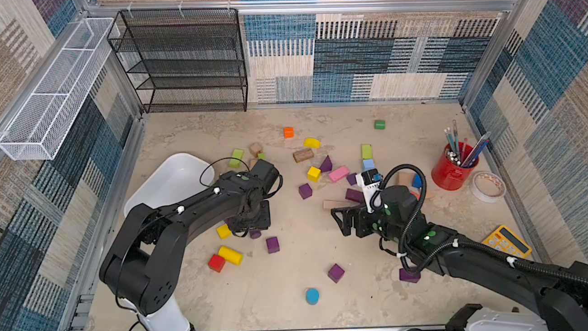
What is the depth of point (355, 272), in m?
0.87
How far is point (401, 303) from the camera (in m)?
0.82
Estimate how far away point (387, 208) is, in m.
0.68
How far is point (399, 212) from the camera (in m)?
0.67
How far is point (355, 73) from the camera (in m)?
1.18
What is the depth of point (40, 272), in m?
0.78
